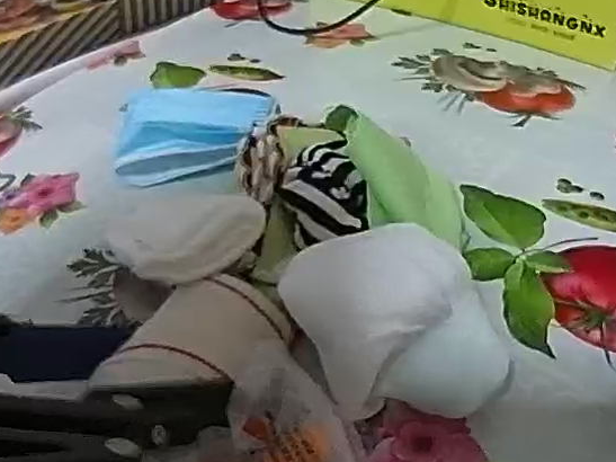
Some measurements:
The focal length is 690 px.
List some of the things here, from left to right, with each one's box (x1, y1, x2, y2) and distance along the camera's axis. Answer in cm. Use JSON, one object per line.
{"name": "white sock", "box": [107, 193, 266, 285], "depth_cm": 22.7}
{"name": "blue face mask", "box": [115, 88, 277, 186], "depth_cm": 34.4}
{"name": "black and white striped cloth", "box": [277, 142, 368, 247], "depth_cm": 24.8}
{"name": "white sock", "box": [279, 223, 510, 420], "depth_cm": 21.3}

